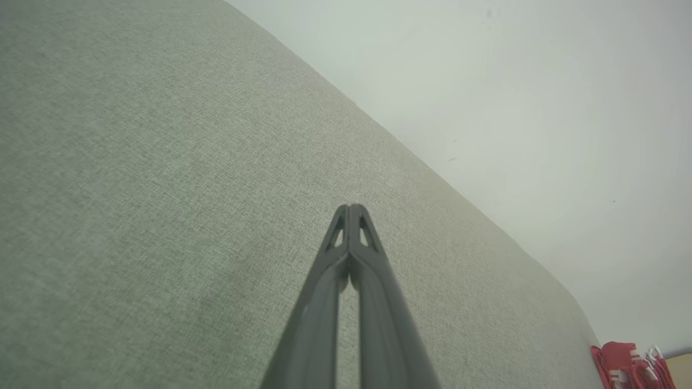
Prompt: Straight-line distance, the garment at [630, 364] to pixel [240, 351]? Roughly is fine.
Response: 23 inches.

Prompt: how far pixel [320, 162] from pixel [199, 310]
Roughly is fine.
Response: 6 inches.

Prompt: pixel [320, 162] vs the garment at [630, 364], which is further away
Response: The garment at [630, 364].

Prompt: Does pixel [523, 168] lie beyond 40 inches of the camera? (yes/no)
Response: No.

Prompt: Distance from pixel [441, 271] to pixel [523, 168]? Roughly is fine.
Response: 20 inches.

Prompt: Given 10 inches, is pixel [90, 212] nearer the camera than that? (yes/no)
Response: Yes.

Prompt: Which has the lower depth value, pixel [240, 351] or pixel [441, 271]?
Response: Pixel [240, 351].

